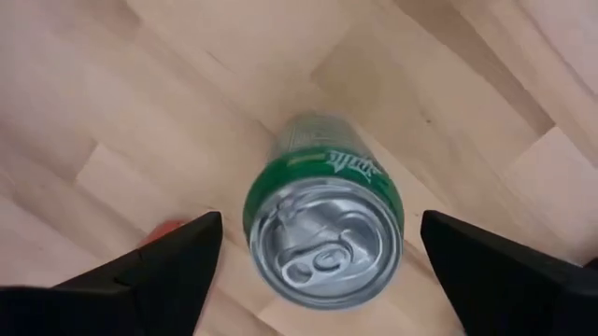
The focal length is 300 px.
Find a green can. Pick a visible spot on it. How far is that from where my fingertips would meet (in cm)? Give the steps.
Where the fingertips would meet: pixel (326, 222), depth ~ 10.9 cm
Green can: pixel (324, 234), depth ~ 9.7 cm
Forward = object depth - fingertip depth = 9.7 - 10.9 = -1.2 cm
Right of the fingertips ~ -0.2 cm
Down from the fingertips ~ 0.2 cm
Distance = sqrt(forward**2 + right**2 + down**2) = sqrt((-1.2)**2 + (-0.2)**2 + 0.2**2) = 1.2 cm
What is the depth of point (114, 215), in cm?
24.4
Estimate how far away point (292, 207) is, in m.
0.096
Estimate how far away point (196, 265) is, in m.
0.085
